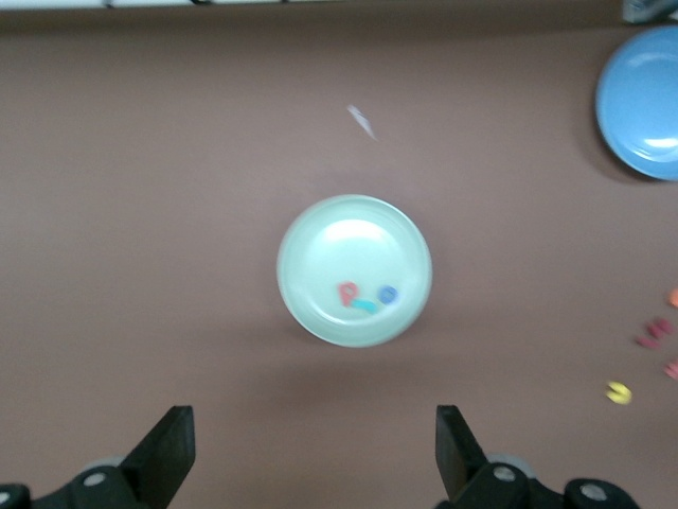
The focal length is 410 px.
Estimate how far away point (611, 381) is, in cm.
57.2
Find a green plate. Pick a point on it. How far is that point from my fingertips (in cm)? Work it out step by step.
Where the fingertips would meet: at (316, 414), depth ≈ 16.4 cm
Green plate: at (354, 259), depth ≈ 55.5 cm
Forward = object depth − fingertip depth = 55.5 − 16.4 = 39.1 cm
Right of the fingertips ≈ 2.7 cm
Down from the fingertips ≈ -6.2 cm
Distance = √(forward² + right² + down²) = √(39.1² + 2.7² + (-6.2)²) = 39.7 cm
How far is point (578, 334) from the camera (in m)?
0.57
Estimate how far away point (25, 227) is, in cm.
55.2
